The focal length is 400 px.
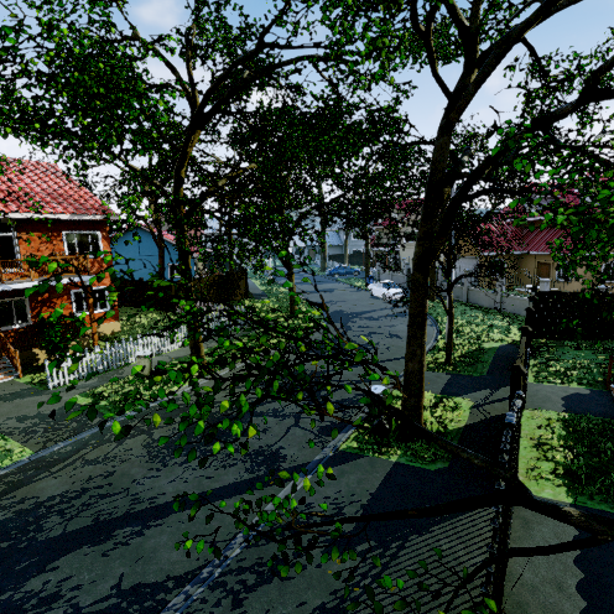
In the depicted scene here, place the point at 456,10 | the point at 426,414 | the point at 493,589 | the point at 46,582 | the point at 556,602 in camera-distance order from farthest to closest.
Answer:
the point at 426,414
the point at 456,10
the point at 46,582
the point at 556,602
the point at 493,589

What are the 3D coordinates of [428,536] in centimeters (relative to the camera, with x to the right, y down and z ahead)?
(224, 418, 716)

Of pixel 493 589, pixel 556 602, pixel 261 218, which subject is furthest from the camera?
pixel 261 218

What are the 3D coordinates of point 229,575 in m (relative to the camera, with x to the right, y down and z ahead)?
(-1.29, 4.51, 6.71)

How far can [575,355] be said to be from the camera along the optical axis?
53.3 feet

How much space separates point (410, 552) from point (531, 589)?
1.85m

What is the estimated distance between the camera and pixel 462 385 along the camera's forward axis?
14.1m

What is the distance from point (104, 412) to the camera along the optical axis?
43.4ft

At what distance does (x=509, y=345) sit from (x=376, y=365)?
1923 centimetres

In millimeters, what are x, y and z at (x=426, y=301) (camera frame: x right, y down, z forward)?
(3042, -141, 9936)

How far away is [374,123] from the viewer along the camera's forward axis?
11.3 m

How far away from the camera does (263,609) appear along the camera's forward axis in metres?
5.98

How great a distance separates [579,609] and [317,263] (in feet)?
223

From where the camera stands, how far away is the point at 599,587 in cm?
590

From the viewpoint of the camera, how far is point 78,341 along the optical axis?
58.1ft

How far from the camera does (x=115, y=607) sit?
6.23 m

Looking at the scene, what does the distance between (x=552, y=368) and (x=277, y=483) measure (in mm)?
16473

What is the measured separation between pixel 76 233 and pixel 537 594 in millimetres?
23058

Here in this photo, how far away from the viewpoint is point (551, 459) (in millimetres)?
9274

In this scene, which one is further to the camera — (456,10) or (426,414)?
(426,414)

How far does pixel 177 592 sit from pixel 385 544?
3.57 meters

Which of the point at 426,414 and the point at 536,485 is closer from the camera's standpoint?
the point at 536,485
